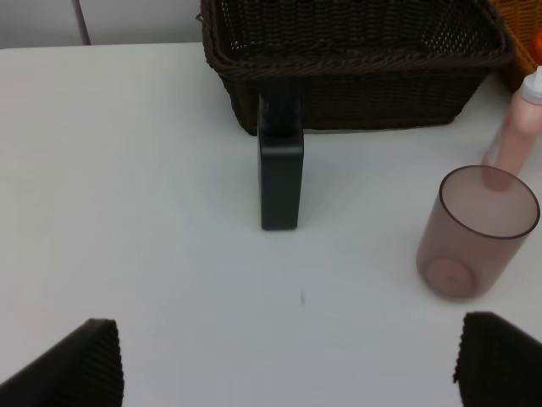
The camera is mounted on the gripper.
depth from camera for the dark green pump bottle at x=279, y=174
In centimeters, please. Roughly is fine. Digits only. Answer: 40
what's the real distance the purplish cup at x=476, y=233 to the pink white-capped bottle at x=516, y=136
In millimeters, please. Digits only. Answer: 147
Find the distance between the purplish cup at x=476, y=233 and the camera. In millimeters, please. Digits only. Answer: 351
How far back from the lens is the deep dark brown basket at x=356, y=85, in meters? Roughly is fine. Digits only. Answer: 0.49
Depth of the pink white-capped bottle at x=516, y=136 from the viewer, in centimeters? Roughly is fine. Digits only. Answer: 45
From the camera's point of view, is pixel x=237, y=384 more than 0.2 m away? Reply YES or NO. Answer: YES.
